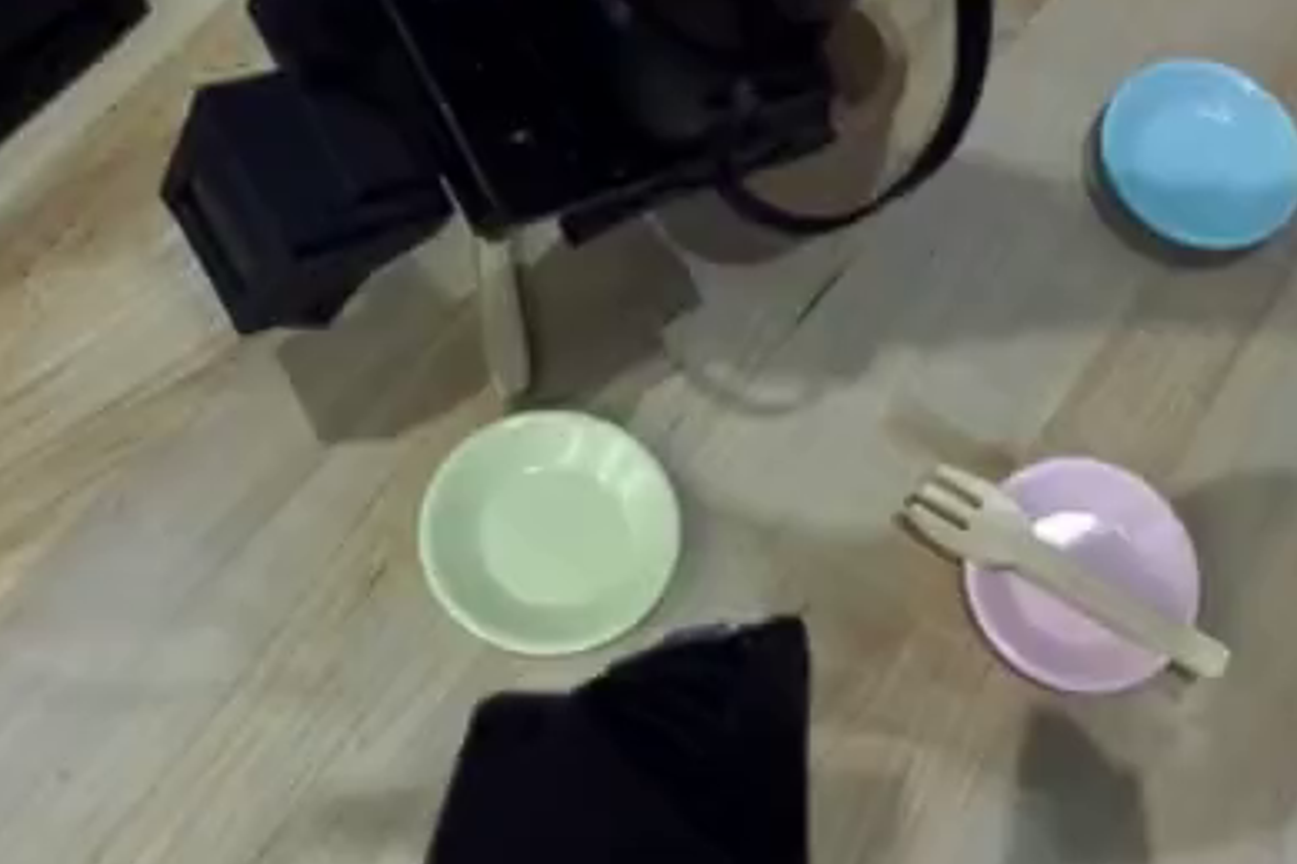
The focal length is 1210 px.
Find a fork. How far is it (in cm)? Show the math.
Location: (968, 518)
Opposite edges: (916, 491), (1225, 648)
Apparent size = √((1225 - 916)² + (648 - 491)²) = 347 px
Physical size ≈ 11.1 cm
Distance from the camera = focal length · physical size / apparent size = 1210 · 11.1 / 347 = 38.7 cm
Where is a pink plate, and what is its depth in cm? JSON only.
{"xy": [1101, 512], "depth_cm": 40.7}
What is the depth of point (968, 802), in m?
0.383
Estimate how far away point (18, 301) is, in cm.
38.4
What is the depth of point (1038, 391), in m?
0.425
